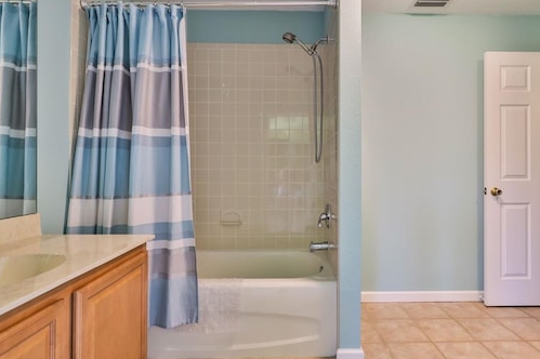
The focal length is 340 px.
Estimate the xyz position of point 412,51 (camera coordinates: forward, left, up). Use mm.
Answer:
(2694, -1193, 1069)

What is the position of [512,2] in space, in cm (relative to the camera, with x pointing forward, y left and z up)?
(244, -189, 138)

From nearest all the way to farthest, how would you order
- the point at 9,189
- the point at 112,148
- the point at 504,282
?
the point at 9,189 < the point at 112,148 < the point at 504,282

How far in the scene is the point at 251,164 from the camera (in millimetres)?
2854

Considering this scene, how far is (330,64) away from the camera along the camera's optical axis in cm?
232

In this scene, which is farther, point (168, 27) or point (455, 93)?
point (455, 93)

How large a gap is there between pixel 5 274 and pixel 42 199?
569 millimetres

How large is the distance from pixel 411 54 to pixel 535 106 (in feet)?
3.46

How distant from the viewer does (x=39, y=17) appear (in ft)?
5.60

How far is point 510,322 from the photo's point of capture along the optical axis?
7.70ft

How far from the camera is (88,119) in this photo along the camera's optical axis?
6.53 ft

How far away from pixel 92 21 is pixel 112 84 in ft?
1.27

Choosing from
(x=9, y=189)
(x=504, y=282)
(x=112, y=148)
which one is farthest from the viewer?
(x=504, y=282)

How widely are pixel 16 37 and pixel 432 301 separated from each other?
3.18m

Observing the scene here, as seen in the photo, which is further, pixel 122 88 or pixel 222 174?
pixel 222 174

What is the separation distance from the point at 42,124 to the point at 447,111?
2785 millimetres

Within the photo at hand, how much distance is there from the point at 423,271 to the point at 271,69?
2.12 m

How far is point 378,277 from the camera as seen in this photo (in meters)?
2.80

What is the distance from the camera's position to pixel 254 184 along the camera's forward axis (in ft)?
9.38

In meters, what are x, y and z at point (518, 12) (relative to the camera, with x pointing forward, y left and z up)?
(2.59, -2.06, 1.38)

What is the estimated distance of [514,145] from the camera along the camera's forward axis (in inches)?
100

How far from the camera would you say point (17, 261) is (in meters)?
1.37

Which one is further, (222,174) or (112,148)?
(222,174)
